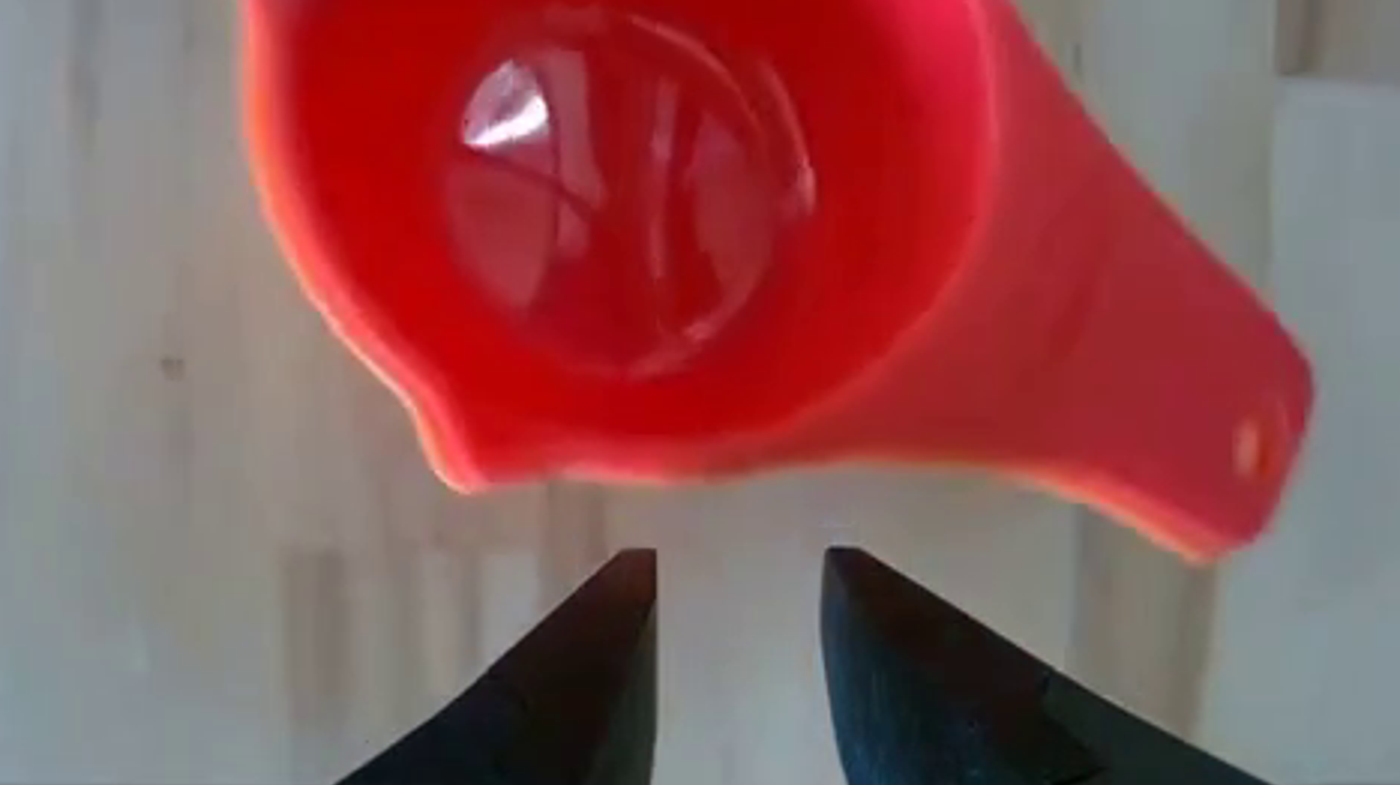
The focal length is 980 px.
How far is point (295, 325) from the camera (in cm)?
15.1
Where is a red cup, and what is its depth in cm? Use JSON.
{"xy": [720, 223], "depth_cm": 14.9}
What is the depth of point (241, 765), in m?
0.15
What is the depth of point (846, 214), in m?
0.14
